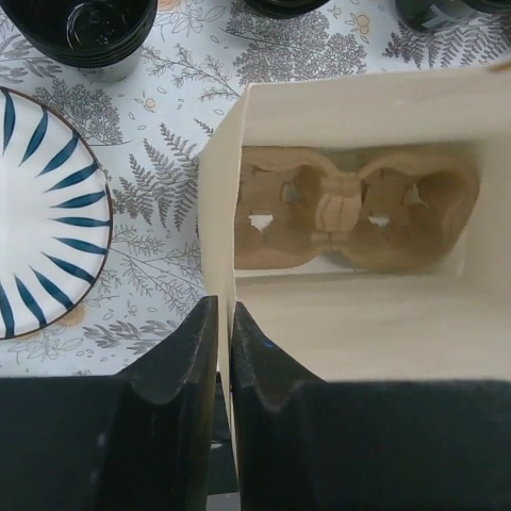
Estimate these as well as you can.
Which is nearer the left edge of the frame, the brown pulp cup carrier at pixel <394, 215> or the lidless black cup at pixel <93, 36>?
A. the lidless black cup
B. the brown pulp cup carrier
A

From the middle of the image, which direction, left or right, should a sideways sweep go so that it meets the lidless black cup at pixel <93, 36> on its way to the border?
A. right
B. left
B

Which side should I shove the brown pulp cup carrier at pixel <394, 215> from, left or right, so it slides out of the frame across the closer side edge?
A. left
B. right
A

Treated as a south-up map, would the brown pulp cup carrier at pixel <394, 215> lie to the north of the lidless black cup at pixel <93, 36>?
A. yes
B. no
A

